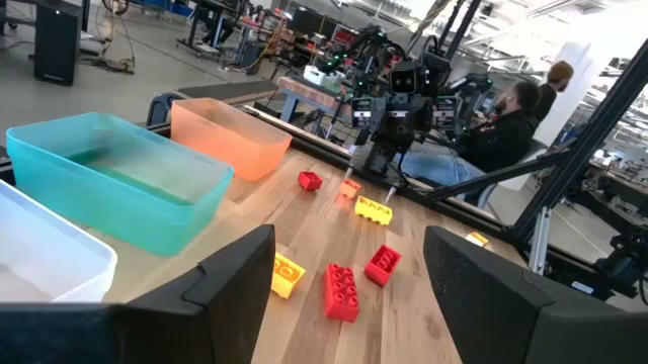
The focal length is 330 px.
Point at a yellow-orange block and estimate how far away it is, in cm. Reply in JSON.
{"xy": [370, 208], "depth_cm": 57.9}
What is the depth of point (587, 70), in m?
3.776
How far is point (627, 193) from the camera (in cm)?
96.2
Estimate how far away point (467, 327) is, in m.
0.082
